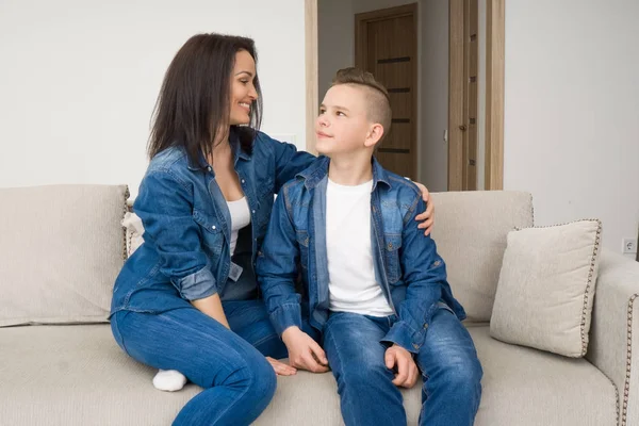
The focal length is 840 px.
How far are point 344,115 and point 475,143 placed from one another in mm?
3451

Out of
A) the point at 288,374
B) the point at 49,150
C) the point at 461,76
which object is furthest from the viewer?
the point at 461,76

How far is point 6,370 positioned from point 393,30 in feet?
21.2

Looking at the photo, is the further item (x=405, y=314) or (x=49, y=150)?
(x=49, y=150)

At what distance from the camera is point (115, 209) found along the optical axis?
2.42m

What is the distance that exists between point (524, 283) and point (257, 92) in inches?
33.6

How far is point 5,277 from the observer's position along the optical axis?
233cm

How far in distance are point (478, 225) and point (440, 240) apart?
118 mm

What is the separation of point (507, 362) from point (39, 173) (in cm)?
328

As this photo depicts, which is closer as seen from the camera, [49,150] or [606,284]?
[606,284]

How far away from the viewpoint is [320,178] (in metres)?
2.15

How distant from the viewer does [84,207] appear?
240 cm

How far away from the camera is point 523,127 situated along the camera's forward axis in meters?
4.90

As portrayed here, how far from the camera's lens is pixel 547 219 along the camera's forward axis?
16.1 ft

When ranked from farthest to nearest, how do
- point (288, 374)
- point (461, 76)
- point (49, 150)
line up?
1. point (461, 76)
2. point (49, 150)
3. point (288, 374)

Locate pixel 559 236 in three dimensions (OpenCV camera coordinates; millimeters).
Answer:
(613, 61, 2154)

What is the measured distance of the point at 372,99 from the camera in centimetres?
217

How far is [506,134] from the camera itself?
489 cm

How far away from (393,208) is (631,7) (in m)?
3.39

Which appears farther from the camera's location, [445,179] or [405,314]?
[445,179]

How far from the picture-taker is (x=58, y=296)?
7.69ft

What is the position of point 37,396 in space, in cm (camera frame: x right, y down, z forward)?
(-62, 41, 187)

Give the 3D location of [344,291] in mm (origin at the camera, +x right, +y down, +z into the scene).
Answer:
(63, 197, 2123)
